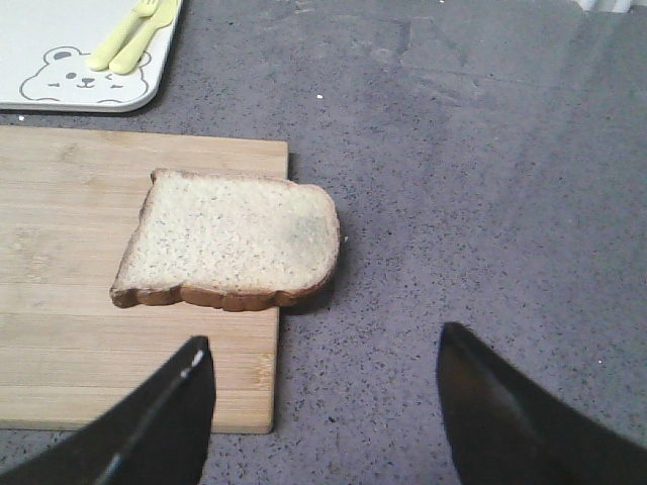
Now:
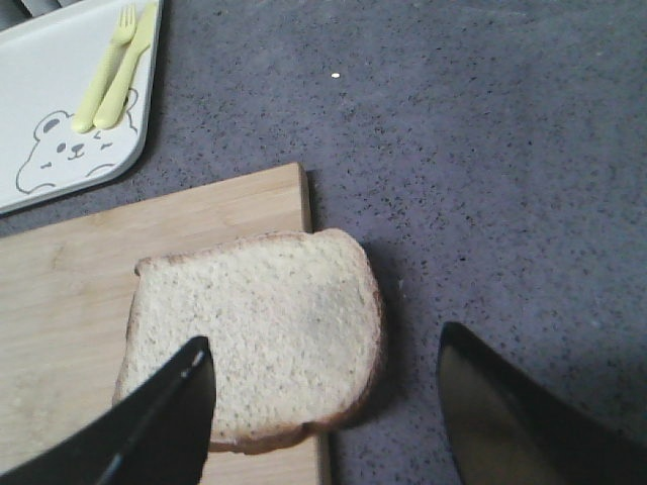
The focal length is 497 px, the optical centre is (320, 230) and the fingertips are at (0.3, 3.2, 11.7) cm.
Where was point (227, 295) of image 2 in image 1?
[228, 207]
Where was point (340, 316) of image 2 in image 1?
[311, 237]
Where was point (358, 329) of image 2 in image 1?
[323, 247]
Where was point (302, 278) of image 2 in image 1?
[287, 209]
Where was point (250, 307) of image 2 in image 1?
[245, 218]
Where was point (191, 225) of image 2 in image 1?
[193, 160]
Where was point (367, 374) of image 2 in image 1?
[325, 271]
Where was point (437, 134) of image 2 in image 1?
[386, 156]
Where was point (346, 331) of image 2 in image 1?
[314, 246]
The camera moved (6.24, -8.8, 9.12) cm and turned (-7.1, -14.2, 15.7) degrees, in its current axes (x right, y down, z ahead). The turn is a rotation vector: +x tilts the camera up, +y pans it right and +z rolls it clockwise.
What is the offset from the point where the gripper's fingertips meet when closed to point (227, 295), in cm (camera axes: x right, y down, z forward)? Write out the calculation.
In image 1: (228, 207)
Lens distortion: small
With the camera's turn undone = (228, 207) rotated by (7.1, 14.2, -15.7) degrees = (339, 155)
Parallax in y = 155 - 295 = -140 px
Pixels from centre = 155 - 230 = -75 px
Depth = (focal length * move down - pixels from centre * move ahead) / parallax = (497 * (-8.8) - (-75) * 9.12) / (-140) = (-4373.6 - (-684)) / (-140) = -3689.6 / (-140) = 26.4 cm
Right of the camera = (x - centre x) * depth / focal length = (227 - 320) * 26.4 / 497 = -4.9 cm
Down from the camera = (y - centre y) * depth / focal length = (295 - 230) * 26.4 / 497 = 3.5 cm
Offset = (right, down, depth) - fingertips = (-4.9, 3.5, 26.4) - (0.3, 3.2, 11.7) = (-5.2, 0.3, 14.7) cm
Between the fingers? no
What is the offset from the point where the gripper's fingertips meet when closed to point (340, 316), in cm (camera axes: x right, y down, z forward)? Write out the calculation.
In image 1: (311, 237)
Lens distortion: small
With the camera's turn undone = (311, 237) rotated by (7.1, 14.2, -15.7) degrees = (429, 160)
Parallax in y = 160 - 316 = -156 px
Pixels from centre = 160 - 230 = -70 px
Depth = (focal length * move down - pixels from centre * move ahead) / parallax = (497 * (-8.8) - (-70) * 9.12) / (-156) = (-4373.6 - (-638.4)) / (-156) = -3735.2 / (-156) = 23.9 cm
Right of the camera = (x - centre x) * depth / focal length = (340 - 320) * 23.9 / 497 = 1.0 cm
Down from the camera = (y - centre y) * depth / focal length = (316 - 230) * 23.9 / 497 = 4.1 cm
Offset = (right, down, depth) - fingertips = (1.0, 4.1, 23.9) - (0.3, 3.2, 11.7) = (0.7, 0.9, 12.2) cm
Between the fingers? no
